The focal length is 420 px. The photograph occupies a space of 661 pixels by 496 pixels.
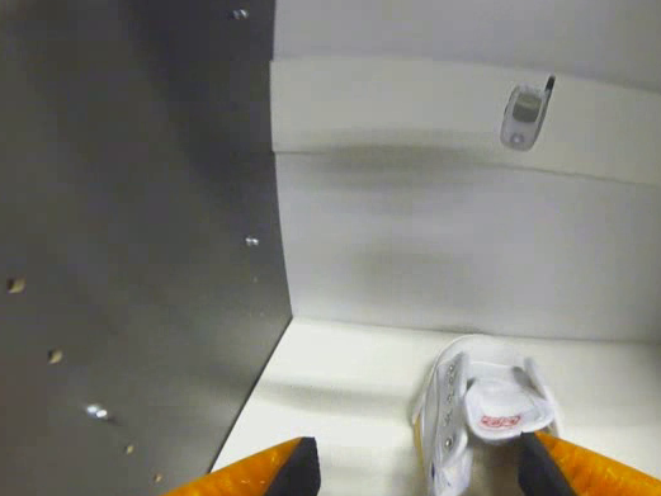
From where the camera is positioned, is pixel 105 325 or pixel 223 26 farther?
pixel 223 26

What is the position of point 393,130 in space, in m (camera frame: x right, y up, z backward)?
(0.038, 0.087, -0.254)

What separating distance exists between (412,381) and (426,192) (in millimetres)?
148

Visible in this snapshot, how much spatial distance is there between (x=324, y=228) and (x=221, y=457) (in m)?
0.19

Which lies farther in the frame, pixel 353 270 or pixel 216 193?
pixel 353 270

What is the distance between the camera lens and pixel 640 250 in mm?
239

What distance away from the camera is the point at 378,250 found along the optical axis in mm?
301

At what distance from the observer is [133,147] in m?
0.16

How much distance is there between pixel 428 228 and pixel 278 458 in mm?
203

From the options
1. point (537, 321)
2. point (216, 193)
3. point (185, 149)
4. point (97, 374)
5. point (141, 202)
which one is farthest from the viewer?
point (537, 321)

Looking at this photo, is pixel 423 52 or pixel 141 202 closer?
pixel 141 202

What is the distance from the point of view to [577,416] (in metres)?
0.21

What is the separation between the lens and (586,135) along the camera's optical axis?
0.22m

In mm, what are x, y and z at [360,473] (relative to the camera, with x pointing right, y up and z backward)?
(11, -147, -205)

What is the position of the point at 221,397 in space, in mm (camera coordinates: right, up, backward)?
(-72, -104, -239)

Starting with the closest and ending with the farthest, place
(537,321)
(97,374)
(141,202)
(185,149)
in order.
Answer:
(97,374), (141,202), (185,149), (537,321)

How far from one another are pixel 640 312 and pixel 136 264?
1.139 feet

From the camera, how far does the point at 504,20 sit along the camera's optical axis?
0.20 m

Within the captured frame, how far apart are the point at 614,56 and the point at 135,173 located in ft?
0.90

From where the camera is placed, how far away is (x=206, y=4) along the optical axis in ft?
0.56

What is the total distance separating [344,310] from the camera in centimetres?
33.6

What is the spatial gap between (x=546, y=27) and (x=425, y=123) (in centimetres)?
10.7

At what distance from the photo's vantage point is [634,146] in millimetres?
207
